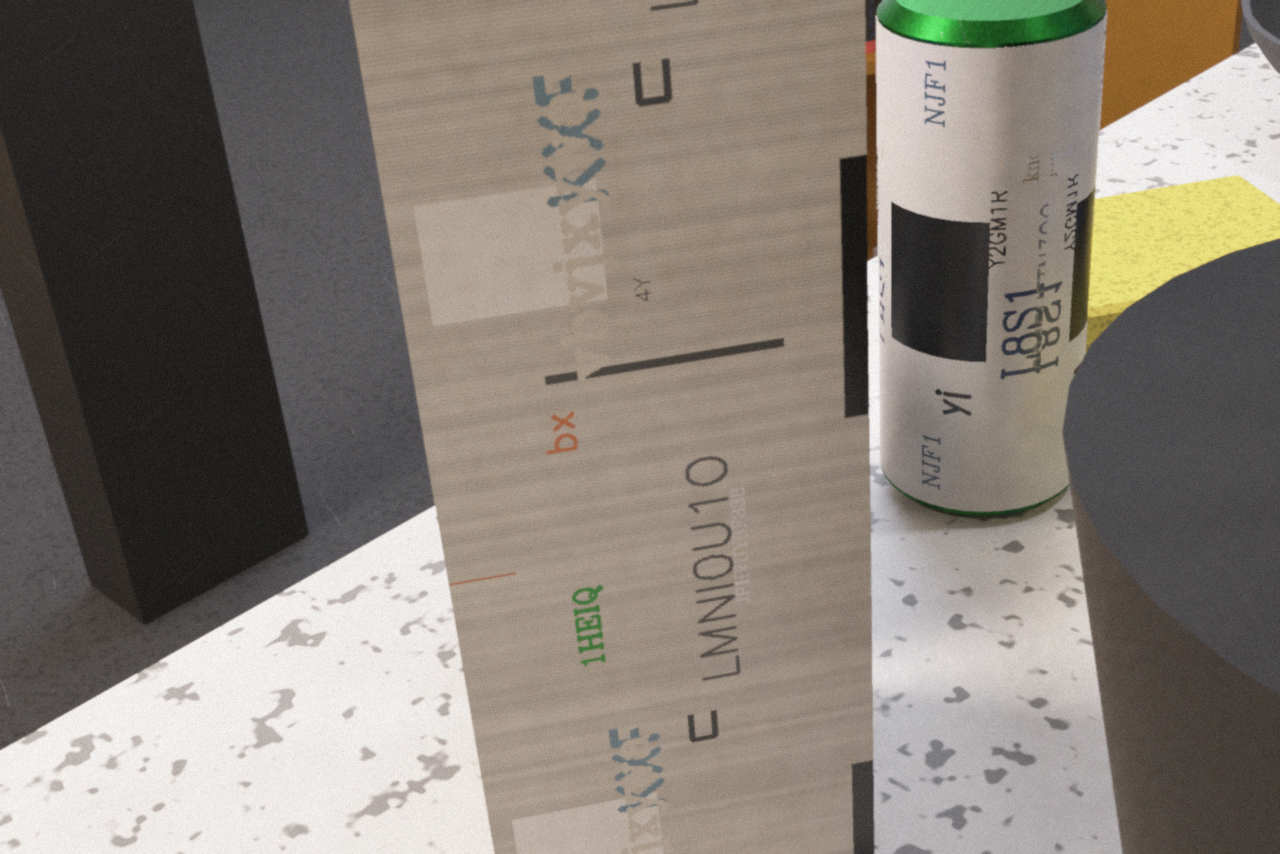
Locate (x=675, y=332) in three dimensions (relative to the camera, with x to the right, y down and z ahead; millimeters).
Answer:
(5, -14, 257)

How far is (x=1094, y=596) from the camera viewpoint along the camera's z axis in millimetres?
219

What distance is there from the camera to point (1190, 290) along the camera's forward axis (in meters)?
0.26

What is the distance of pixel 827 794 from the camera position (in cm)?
31.1

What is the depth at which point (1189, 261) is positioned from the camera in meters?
0.51

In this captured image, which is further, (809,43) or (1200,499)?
(809,43)

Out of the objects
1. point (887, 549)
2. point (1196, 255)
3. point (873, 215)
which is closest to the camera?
point (887, 549)

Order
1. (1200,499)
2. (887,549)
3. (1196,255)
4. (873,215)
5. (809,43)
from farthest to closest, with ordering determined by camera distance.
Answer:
(873,215) > (1196,255) > (887,549) > (809,43) > (1200,499)

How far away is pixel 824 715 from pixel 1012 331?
145 millimetres

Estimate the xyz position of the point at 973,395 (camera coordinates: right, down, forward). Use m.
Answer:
(0.083, -0.008, 0.421)

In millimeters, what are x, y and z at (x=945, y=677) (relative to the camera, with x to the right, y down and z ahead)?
(71, 58, 391)

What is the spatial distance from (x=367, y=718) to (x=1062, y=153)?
208 mm

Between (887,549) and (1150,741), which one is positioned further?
(887,549)

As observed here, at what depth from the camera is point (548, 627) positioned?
280 millimetres

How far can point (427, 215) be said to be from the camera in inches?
9.47

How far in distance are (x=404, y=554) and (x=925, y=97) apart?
0.593 ft

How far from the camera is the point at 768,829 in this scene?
12.32 inches

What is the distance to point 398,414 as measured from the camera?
2076mm

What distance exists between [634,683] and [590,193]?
91mm

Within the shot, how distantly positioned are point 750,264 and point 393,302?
2.13 m

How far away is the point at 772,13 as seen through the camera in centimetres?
23.5

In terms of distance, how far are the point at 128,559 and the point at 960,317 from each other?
1.43 metres

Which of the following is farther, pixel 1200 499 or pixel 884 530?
pixel 884 530
